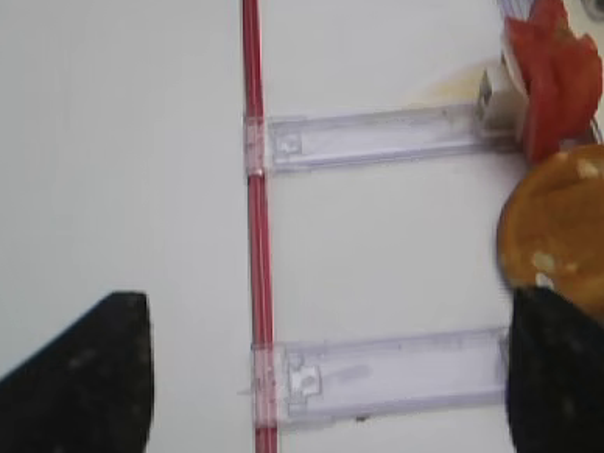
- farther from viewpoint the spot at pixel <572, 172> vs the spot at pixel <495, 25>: The spot at pixel <495, 25>
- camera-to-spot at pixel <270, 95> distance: 46 cm
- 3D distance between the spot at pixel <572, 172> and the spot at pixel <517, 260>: 5 cm
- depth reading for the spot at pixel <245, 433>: 36 cm
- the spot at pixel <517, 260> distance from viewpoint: 37 cm
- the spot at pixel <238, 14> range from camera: 49 cm
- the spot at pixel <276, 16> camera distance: 49 cm
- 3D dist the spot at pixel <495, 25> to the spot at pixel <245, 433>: 29 cm
